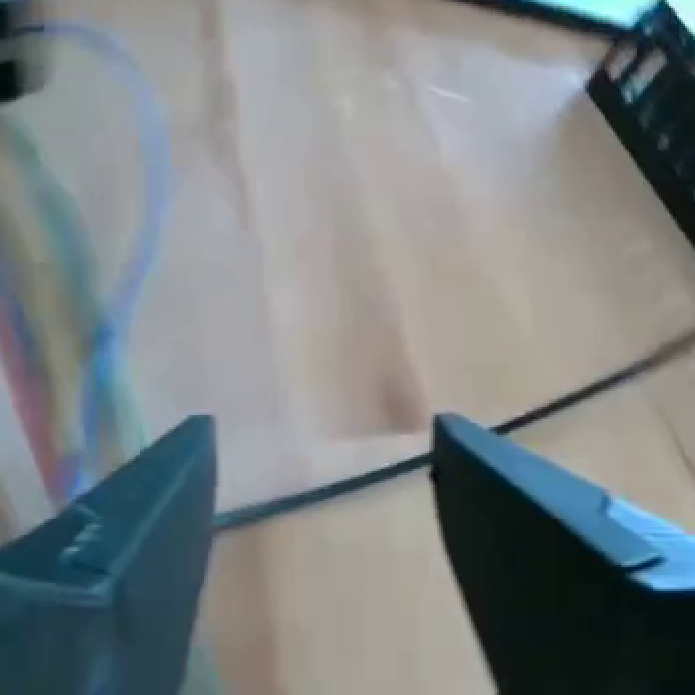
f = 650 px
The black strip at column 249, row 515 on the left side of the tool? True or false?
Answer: true
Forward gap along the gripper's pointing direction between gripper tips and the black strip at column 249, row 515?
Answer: 5.1 cm or so.
